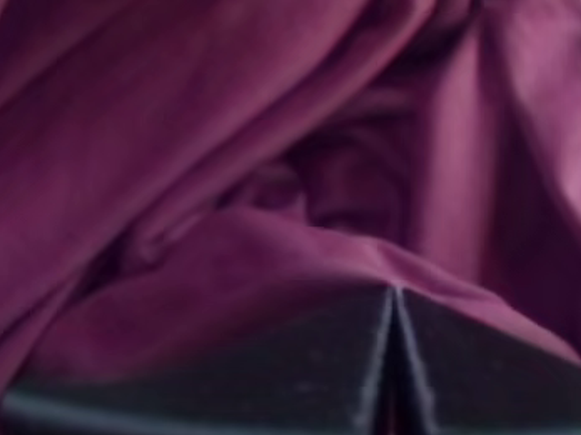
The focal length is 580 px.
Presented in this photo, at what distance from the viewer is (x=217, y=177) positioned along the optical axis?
0.527ft

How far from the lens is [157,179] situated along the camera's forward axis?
6.30 inches

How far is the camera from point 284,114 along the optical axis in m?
0.161

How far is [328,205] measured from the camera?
16.4cm

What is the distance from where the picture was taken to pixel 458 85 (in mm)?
155

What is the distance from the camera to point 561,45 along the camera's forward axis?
0.504ft

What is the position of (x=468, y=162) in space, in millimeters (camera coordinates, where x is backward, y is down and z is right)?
(-153, -15, 49)

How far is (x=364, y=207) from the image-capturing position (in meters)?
0.163

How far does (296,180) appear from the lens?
0.547 ft

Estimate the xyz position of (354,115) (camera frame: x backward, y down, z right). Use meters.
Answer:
(-0.165, -0.030, 0.018)

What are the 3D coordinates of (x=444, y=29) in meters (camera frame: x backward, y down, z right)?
(-0.161, -0.056, 0.045)

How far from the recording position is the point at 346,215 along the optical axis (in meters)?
0.164

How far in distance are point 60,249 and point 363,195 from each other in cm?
9.2

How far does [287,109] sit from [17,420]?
128 millimetres
